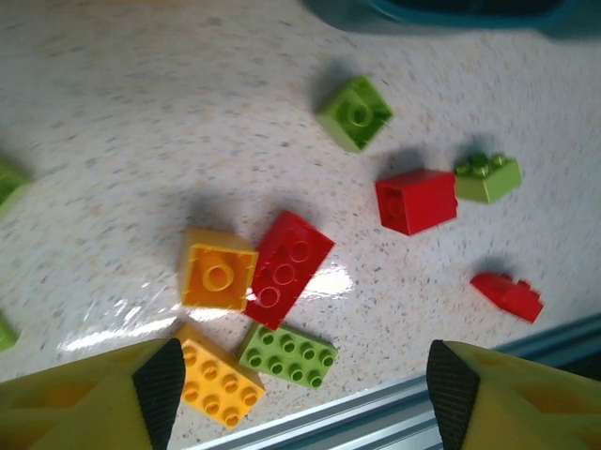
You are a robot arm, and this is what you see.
Does a 5 centimetres opening suffice to grasp the studs-up green brick at column 286, row 353 across its width?
Answer:
yes
What's the depth of the studs-up green brick at column 286, row 353 in this frame? No need to be exact.
Answer:
23 centimetres.
Say the depth of the yellow lego at column 222, row 388. No need to be exact.
Answer:
Looks like 21 centimetres.
